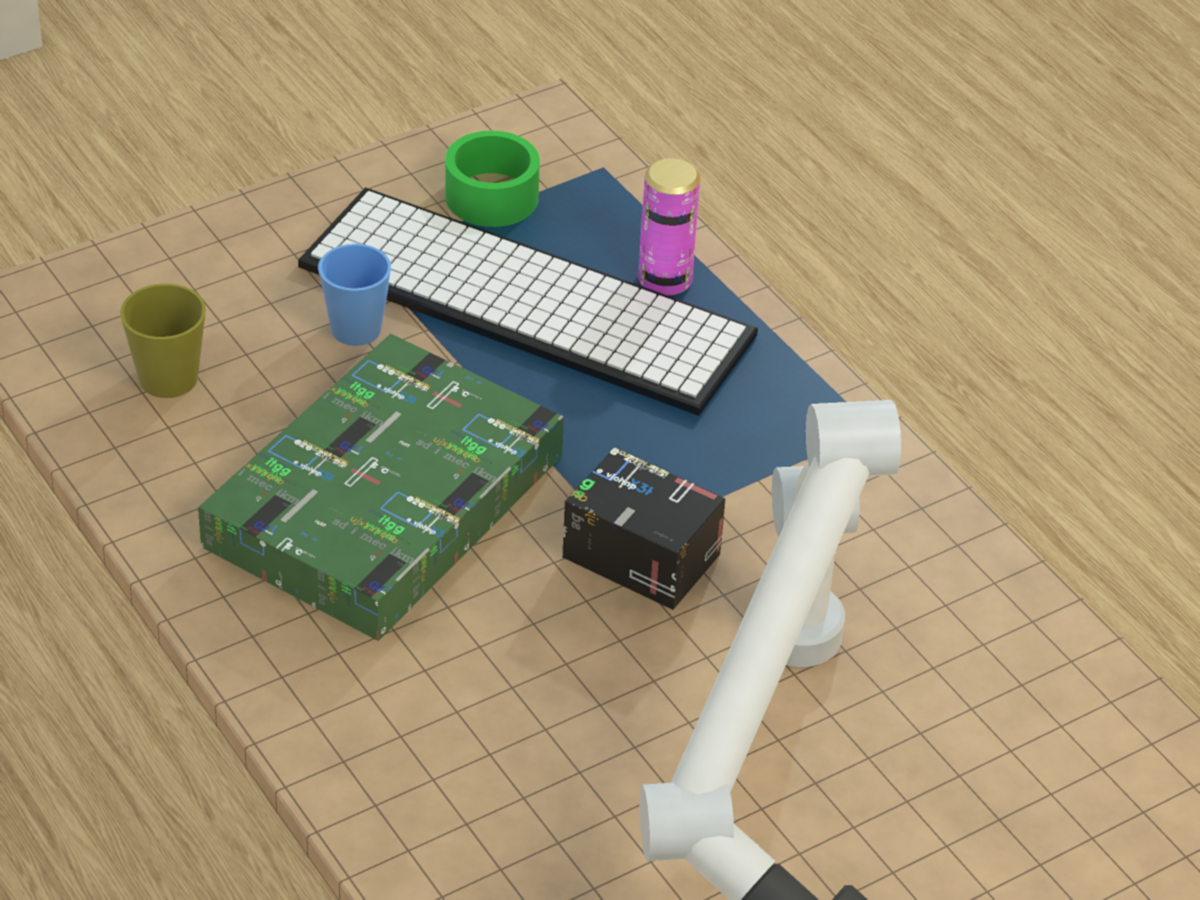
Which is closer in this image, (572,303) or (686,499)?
(686,499)

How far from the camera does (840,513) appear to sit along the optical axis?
7.492ft

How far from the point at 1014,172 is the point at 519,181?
66.23 inches

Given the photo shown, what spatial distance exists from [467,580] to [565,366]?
0.963ft

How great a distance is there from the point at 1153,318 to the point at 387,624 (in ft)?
6.455

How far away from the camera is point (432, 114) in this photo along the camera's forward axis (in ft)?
14.866

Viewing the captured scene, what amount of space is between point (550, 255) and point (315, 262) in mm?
229

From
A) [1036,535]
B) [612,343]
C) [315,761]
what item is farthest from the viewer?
[1036,535]

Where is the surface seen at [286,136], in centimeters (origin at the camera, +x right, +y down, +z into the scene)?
(-46.8, -46.8, 447.8)

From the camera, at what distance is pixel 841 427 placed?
89.98 inches

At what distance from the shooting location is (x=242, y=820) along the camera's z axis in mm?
3530

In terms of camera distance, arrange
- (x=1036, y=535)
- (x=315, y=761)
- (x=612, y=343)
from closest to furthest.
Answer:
1. (x=315, y=761)
2. (x=612, y=343)
3. (x=1036, y=535)

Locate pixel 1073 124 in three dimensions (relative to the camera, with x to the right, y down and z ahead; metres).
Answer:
(0.723, -0.497, 4.578)

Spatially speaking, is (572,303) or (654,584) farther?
(572,303)

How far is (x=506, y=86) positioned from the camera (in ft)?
15.057

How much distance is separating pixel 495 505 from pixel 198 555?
10.45 inches

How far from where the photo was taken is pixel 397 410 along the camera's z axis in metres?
2.711

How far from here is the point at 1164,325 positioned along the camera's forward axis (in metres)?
4.245

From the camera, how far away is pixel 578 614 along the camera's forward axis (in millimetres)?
2608

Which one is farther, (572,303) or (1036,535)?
(1036,535)

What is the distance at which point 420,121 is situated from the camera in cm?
451.7

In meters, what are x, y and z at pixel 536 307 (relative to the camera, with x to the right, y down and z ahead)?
(-0.061, -0.137, 2.879)

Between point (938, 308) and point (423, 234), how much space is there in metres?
1.460
